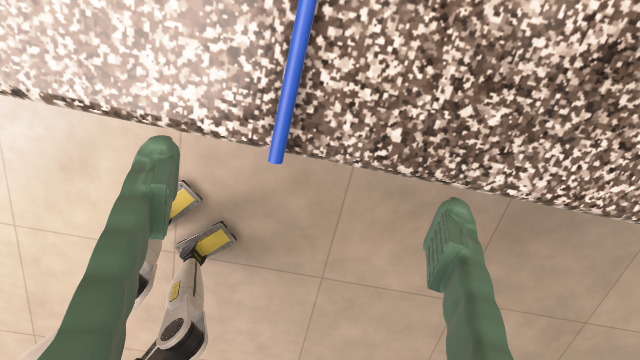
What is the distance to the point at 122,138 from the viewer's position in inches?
47.44

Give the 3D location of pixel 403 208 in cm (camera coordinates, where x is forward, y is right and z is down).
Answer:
(132.4, 31.1, 10.6)

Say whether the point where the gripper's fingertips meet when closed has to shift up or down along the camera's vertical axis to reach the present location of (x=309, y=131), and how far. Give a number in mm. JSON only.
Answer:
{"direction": "up", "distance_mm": 46}

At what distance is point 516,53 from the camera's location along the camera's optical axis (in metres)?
0.26

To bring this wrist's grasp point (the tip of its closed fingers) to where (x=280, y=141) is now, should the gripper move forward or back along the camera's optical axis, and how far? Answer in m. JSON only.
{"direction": "forward", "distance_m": 0.095}

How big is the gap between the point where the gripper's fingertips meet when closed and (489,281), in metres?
0.09

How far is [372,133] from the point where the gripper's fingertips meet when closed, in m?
0.12

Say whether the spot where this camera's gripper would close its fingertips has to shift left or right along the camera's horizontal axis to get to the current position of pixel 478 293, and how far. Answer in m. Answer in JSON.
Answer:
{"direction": "right", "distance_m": 0.059}

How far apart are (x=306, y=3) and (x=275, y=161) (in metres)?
0.11

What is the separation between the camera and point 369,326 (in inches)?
62.41

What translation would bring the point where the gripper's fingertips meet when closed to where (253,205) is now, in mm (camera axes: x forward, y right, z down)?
(1141, -241, 87)

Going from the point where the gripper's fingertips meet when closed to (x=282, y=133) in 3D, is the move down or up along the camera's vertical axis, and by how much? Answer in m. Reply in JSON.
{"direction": "up", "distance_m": 0.043}

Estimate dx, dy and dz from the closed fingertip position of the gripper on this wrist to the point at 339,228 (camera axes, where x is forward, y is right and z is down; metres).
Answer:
(1.185, 0.080, 0.178)

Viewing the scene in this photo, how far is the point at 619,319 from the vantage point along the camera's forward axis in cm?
156.9

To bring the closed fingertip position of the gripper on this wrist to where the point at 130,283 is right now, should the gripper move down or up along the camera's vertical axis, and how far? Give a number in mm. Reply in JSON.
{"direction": "down", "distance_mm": 21}

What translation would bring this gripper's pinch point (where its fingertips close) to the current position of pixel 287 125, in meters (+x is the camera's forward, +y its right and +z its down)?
(0.091, -0.019, -0.049)

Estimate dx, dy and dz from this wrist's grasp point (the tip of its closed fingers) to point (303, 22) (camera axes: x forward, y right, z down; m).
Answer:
(0.059, -0.006, -0.112)

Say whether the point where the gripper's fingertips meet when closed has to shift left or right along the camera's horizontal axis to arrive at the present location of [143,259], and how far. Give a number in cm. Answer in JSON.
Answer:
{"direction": "left", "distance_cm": 5.5}
